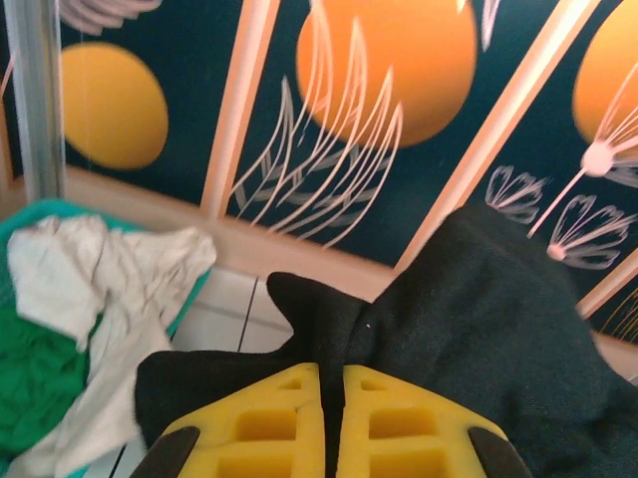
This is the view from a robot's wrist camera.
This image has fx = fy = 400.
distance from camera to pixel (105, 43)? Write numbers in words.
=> fifty centimetres
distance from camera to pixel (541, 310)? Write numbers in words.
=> thirteen centimetres
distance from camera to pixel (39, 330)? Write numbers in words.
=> forty-seven centimetres
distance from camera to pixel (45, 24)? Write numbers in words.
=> forty-eight centimetres
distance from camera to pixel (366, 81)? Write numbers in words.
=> fifty-two centimetres
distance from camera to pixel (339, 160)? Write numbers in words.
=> fifty-eight centimetres
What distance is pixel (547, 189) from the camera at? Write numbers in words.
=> fifty-nine centimetres
